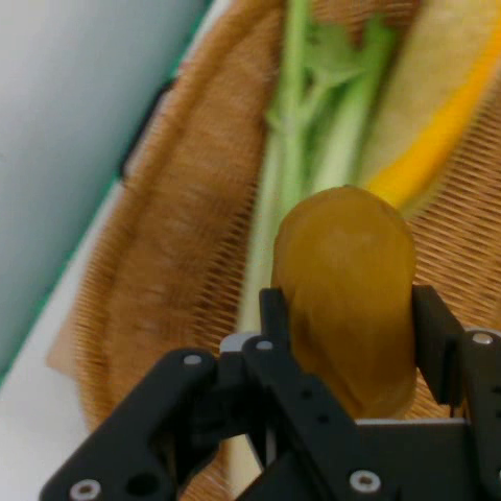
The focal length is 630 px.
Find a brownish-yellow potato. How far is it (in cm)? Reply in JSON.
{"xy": [343, 265], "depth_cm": 17.9}
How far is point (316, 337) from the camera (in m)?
0.18
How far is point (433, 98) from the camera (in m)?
0.33
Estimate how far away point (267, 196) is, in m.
0.38
